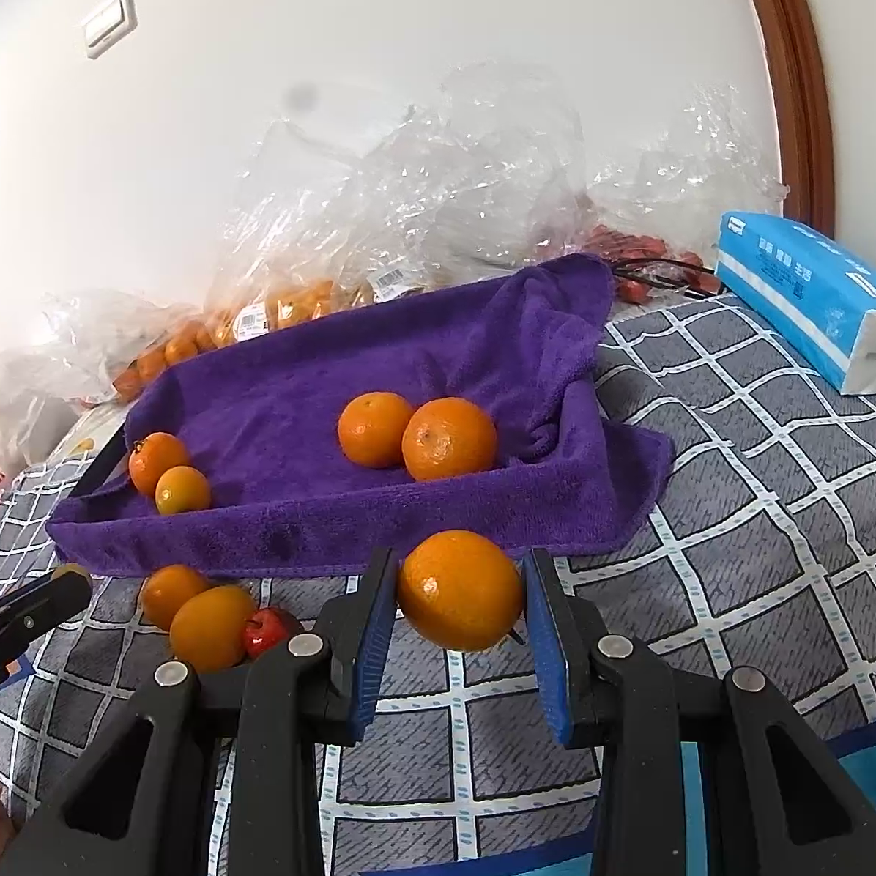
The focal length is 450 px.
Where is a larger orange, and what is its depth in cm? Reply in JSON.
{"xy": [372, 425], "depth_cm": 21.1}
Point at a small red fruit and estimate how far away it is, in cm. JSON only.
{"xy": [270, 626], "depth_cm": 14.6}
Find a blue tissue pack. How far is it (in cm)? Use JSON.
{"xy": [828, 329], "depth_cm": 17.8}
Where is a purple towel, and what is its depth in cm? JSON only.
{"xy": [254, 411], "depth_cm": 30.5}
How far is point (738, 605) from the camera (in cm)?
12.1
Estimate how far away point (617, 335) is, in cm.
28.1
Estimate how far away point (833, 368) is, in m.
0.180
